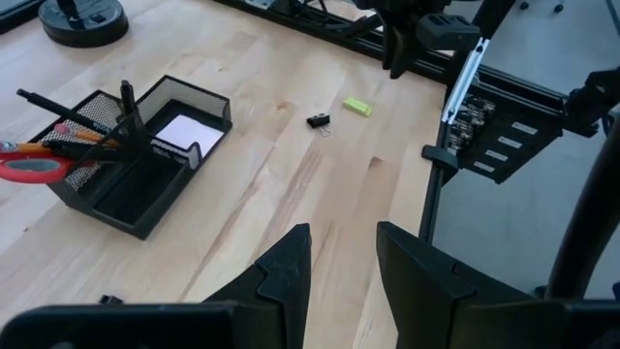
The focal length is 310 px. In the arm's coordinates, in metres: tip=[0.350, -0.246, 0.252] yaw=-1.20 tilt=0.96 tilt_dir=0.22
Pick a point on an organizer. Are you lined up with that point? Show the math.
Organizer: pixel (123, 193)
Where the gripper would land if lowered straight down: (270, 335)
Error right in the picture: about -0.189 m
Error up in the picture: about 0.150 m
Picture right, in the arm's axes = (cos(yaw), sin(yaw)) = (cos(-1.20), sin(-1.20)) = (0.362, -0.932)
Picture up, in the arm's axes = (-sin(yaw), cos(yaw)) = (0.932, 0.362)
Move = error right * picture right + error up * picture up = -0.189 * (0.362, -0.932) + 0.150 * (0.932, 0.362) = (0.071, 0.230) m
Target = tip + move = (0.350, -0.246) + (0.071, 0.230) = (0.421, -0.016) m
Distance to move = sqrt(0.071^2 + 0.230^2) = 0.241 m
Lined up (within 0.02 m)? 0.241 >= 0.02, so no
